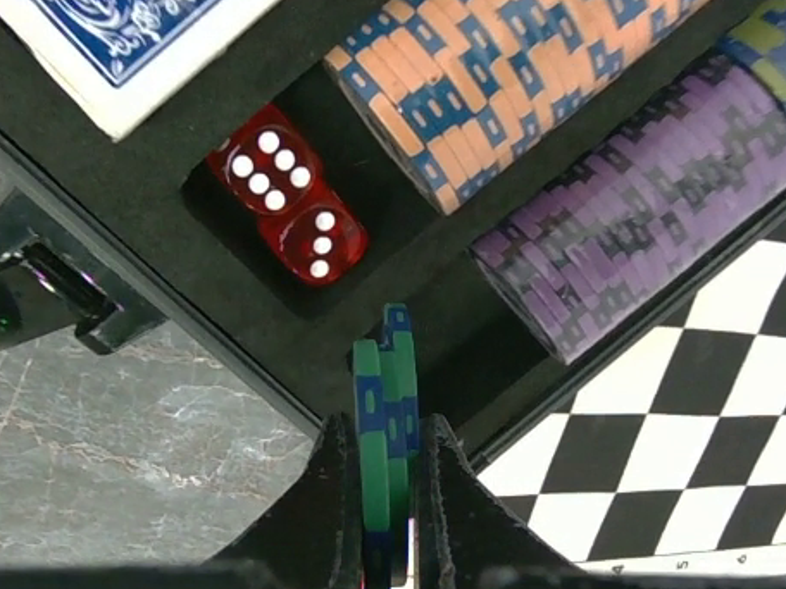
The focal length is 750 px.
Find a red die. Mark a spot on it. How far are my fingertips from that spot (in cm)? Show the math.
Where the fingertips would meet: pixel (393, 425), depth ≈ 15.0 cm
Red die: pixel (266, 159), depth ≈ 14.4 cm
Ahead = object depth - fingertip depth = 14.4 - 15.0 = -0.6 cm
Right of the fingertips ≈ -2.4 cm
Down from the fingertips ≈ -5.2 cm
Straight-line distance = √(ahead² + right² + down²) = √((-0.6)² + (-2.4)² + (-5.2)²) = 5.8 cm
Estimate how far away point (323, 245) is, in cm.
15.5
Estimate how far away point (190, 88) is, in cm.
12.7
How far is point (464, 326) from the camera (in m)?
0.200
